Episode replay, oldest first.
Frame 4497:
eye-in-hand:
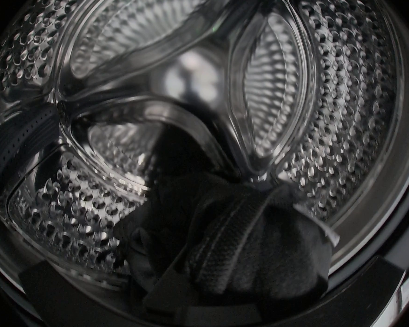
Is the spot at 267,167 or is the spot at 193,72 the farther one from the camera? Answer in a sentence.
Looking at the spot at 267,167 and the spot at 193,72, the one further back is the spot at 267,167.
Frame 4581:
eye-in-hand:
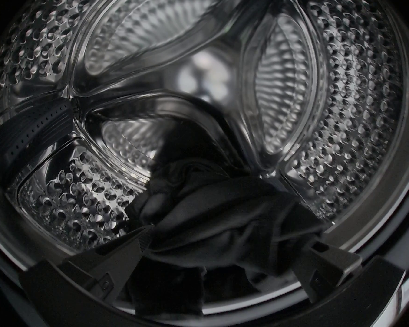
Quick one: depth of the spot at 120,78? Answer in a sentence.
From the viewpoint of this photo, the spot at 120,78 is 13.5 centimetres away.
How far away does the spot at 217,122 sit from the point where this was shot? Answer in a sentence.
In this image, the depth of the spot at 217,122 is roughly 18.1 centimetres.
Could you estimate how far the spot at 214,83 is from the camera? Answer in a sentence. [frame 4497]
The spot at 214,83 appears at a camera distance of 14.3 centimetres.
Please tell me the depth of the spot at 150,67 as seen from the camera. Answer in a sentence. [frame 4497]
The spot at 150,67 appears at a camera distance of 11.8 centimetres.
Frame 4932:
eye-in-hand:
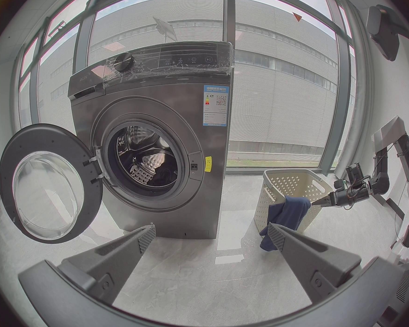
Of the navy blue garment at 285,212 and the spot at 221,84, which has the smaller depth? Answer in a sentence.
Comparing how far the navy blue garment at 285,212 and the spot at 221,84 are from the camera, the nearer is the spot at 221,84.
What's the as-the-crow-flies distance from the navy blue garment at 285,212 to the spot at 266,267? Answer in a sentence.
Going straight from the navy blue garment at 285,212 to the spot at 266,267 covers 32.4 centimetres.
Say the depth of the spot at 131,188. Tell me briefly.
The spot at 131,188 is at a depth of 46.7 centimetres.
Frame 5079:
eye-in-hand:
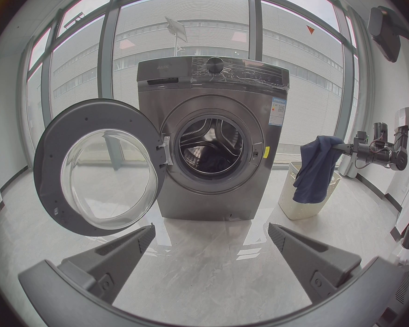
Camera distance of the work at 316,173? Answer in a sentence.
The z-distance from the camera to the work at 316,173 is 33.4 centimetres.
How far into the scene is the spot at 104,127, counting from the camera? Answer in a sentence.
The spot at 104,127 appears at a camera distance of 26.7 centimetres.
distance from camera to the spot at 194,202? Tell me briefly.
The depth of the spot at 194,202 is 63.0 centimetres.
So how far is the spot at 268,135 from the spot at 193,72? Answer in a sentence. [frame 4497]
From the spot at 268,135 to the spot at 193,72 it is 19.9 centimetres.
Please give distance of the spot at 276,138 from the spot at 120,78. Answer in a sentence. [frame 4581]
The distance of the spot at 276,138 from the spot at 120,78 is about 31.1 centimetres.
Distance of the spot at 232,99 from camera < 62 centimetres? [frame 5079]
yes
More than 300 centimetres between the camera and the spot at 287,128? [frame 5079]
no
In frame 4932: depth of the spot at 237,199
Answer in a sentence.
The range from the camera to the spot at 237,199 is 90.2 centimetres.
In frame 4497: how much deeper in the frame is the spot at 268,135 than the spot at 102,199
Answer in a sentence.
The extra depth of the spot at 268,135 over the spot at 102,199 is 6.6 centimetres.
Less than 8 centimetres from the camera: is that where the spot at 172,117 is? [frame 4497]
no
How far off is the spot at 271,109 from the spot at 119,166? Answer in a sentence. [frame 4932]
Between the spot at 119,166 and the spot at 271,109, the distance is 127.7 centimetres.
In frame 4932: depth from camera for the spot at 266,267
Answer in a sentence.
The spot at 266,267 lies at roughly 43.3 centimetres from the camera.
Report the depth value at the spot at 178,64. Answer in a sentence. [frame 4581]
Seen from the camera, the spot at 178,64 lies at a depth of 12.6 centimetres.
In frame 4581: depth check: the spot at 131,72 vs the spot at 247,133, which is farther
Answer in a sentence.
Depth comparison of the spot at 131,72 and the spot at 247,133: the farther is the spot at 247,133.
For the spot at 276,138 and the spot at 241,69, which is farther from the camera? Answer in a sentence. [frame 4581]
Looking at the spot at 276,138 and the spot at 241,69, the one further back is the spot at 276,138.
